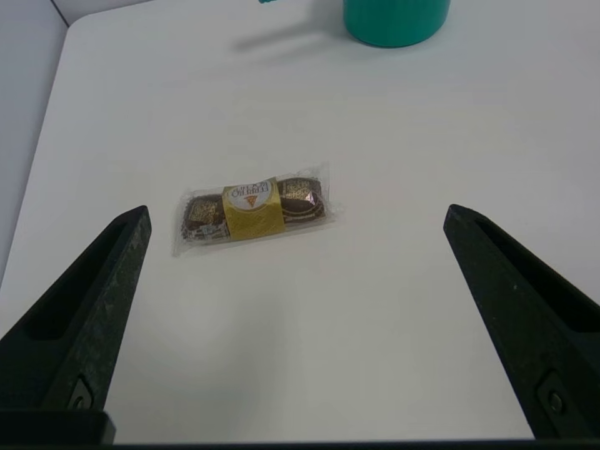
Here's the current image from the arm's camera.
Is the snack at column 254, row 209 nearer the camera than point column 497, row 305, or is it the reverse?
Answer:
Point column 497, row 305, it seems.
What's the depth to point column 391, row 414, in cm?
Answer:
About 24.8 cm.
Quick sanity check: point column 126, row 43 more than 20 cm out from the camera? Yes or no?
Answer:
yes
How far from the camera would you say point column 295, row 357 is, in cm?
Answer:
Estimated at 27.0 cm.
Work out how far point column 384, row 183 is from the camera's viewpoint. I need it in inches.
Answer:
Around 13.1 in.
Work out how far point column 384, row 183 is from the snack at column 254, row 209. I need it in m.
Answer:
Close to 0.110 m.
